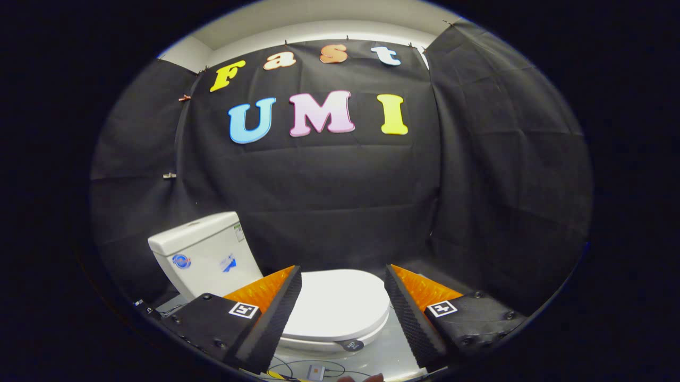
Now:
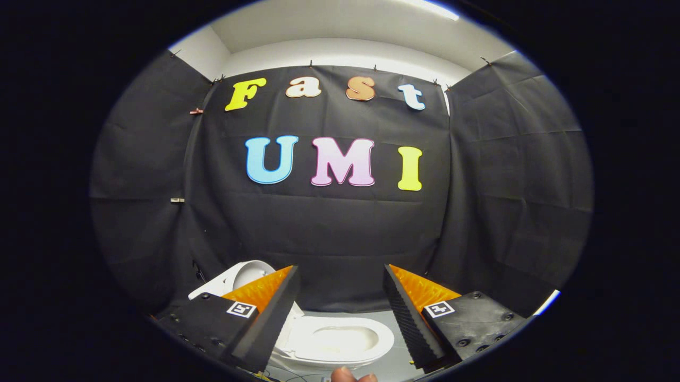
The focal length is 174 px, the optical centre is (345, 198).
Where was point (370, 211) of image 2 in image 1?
[354, 157]
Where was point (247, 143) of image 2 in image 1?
[230, 112]
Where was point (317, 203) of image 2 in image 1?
[298, 153]
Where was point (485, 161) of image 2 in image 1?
[470, 100]
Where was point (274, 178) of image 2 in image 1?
[255, 136]
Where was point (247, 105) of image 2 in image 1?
[229, 83]
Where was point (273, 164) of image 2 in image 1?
[253, 124]
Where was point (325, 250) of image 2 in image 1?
[311, 204]
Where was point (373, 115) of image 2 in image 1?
[348, 73]
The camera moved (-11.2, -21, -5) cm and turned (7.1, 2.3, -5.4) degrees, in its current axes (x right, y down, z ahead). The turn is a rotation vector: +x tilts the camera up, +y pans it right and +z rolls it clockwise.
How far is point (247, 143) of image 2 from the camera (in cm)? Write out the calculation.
In image 1: (230, 112)
Lens distortion: too large to triangulate
Depth by eye ~ 89.9 cm
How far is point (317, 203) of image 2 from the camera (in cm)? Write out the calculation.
In image 1: (298, 153)
Lens distortion: too large to triangulate
Depth by eye ~ 92.7 cm
